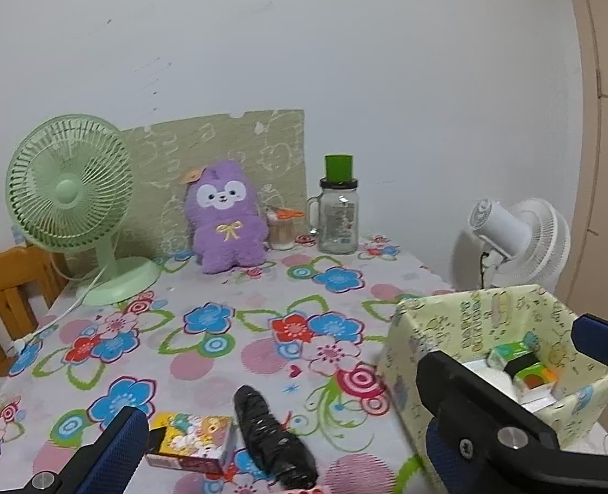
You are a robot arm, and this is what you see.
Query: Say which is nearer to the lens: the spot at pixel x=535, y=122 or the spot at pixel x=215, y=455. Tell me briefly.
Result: The spot at pixel x=215, y=455 is the nearer one.
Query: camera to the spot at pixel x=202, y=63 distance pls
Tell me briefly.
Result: I'd estimate 0.590 m.
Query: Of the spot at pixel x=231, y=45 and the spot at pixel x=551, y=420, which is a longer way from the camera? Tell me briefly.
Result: The spot at pixel x=231, y=45 lies farther out.
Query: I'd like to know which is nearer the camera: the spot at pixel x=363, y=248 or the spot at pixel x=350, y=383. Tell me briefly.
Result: Looks like the spot at pixel x=350, y=383.
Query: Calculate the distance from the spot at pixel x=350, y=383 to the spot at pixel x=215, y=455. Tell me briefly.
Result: They're about 0.162 m apart.
